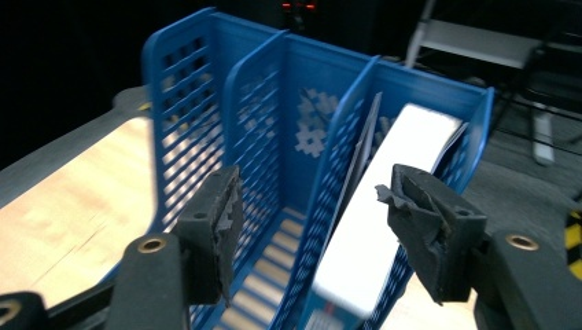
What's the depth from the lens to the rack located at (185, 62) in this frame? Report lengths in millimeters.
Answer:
278mm
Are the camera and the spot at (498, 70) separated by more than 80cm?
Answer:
yep
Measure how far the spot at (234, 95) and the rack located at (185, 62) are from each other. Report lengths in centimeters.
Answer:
9.0cm
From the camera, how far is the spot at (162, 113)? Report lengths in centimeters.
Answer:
27.6cm
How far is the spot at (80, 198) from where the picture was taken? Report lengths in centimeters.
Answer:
46.4cm
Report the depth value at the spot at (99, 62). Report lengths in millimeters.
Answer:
1327mm
